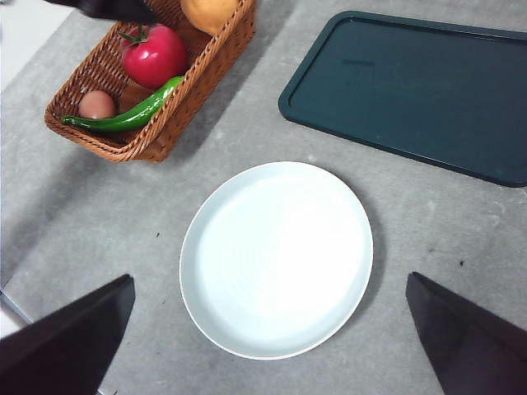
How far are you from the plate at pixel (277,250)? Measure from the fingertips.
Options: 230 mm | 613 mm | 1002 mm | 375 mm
230 mm
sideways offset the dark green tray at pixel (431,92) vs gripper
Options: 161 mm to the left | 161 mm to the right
161 mm to the right
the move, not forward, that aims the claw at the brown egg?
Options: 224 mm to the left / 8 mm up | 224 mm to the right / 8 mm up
224 mm to the left / 8 mm up
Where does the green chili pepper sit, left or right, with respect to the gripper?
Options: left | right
left
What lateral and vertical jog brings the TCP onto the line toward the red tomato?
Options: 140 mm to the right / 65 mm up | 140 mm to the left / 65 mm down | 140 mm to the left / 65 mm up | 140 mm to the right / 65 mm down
140 mm to the left / 65 mm up
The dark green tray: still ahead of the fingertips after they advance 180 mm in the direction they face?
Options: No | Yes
Yes
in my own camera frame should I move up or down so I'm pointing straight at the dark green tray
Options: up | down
up
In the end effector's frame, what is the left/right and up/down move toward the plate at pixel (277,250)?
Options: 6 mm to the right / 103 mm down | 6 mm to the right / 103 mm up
6 mm to the right / 103 mm down
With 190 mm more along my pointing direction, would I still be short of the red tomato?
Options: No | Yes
Yes
